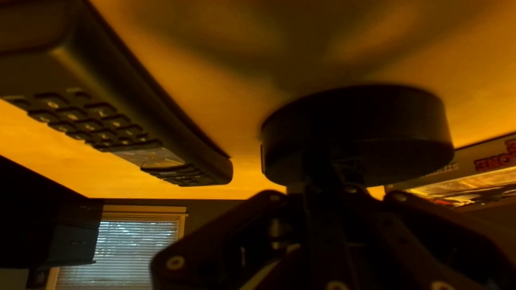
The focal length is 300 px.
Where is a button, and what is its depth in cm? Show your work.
Position in the image: (43, 116)
Endpoints: (30, 116), (57, 116)
Size in the image = 57 − 30 = 27 px
Actual size ≈ 1.1 cm
Distance from the camera = focal length × actual size ÷ size in the image = 300 × 1.1 ÷ 27 = 12.2 cm
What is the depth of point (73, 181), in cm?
33.6
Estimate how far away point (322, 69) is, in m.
0.137
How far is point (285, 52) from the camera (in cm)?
12.6
